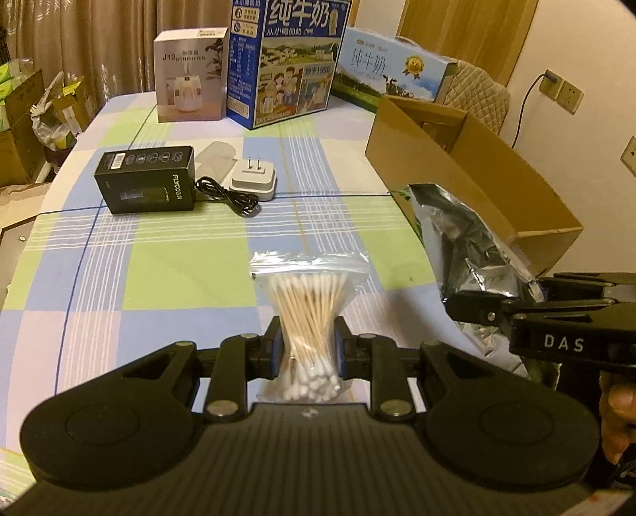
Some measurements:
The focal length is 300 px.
camera distance the surface at <350, 199> minus the surface at <276, 249>: 8.7 cm
the surface at <413, 226> vs the surface at <329, 41> farther: The surface at <329, 41>
the surface at <465, 312> depth value: 16.4 cm
sensor-to-surface at <403, 335> distance: 30.2 cm
the surface at <139, 301> depth (from camera): 27.5 cm
